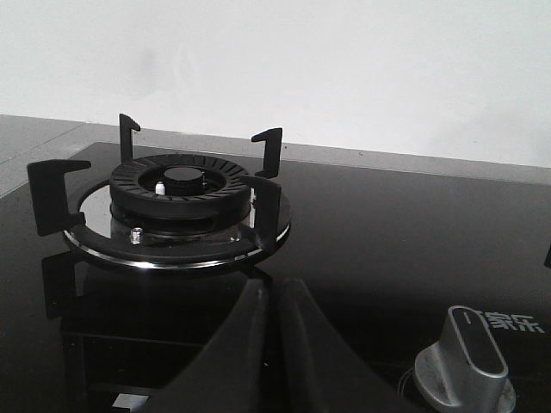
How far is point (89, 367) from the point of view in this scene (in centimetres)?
19.7

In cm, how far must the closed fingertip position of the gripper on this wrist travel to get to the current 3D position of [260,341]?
3.4

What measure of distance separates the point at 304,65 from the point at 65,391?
1.563 feet

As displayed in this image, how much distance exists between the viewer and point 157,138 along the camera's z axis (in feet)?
1.89

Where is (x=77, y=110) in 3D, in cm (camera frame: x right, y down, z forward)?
(-28.4, -11.3, 61.4)

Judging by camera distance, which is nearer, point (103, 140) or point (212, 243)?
point (212, 243)

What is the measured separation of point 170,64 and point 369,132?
289 mm

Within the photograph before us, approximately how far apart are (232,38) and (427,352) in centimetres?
47.4

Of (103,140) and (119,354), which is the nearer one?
(119,354)

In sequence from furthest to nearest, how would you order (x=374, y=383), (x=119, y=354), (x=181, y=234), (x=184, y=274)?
(x=181, y=234) > (x=184, y=274) > (x=119, y=354) > (x=374, y=383)

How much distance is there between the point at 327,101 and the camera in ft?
1.91

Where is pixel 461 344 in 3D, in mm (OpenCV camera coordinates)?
(75, 63, 173)

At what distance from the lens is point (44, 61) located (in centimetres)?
59.5

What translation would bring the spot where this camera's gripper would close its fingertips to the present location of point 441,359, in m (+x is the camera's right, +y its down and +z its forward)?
(0.073, 0.041, 0.071)

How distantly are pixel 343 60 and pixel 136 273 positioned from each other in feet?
1.34

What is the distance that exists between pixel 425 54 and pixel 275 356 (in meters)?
0.47

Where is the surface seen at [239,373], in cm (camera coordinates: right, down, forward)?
(-0.6, 3.1, 7.1)

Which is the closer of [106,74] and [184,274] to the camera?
[184,274]

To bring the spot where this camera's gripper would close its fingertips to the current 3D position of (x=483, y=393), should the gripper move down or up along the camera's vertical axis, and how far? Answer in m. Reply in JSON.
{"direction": "down", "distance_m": 0.044}

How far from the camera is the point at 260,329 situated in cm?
8.7

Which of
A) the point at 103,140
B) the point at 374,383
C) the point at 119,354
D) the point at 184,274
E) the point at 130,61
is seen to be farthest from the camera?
the point at 130,61

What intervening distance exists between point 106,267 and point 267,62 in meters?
0.38

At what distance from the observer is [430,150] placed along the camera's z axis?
0.60 m

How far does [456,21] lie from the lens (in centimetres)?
53.5

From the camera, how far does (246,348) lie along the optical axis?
79 millimetres

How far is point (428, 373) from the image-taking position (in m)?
0.19

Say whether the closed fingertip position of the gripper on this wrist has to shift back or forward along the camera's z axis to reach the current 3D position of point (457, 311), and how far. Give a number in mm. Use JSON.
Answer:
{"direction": "forward", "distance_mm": 75}
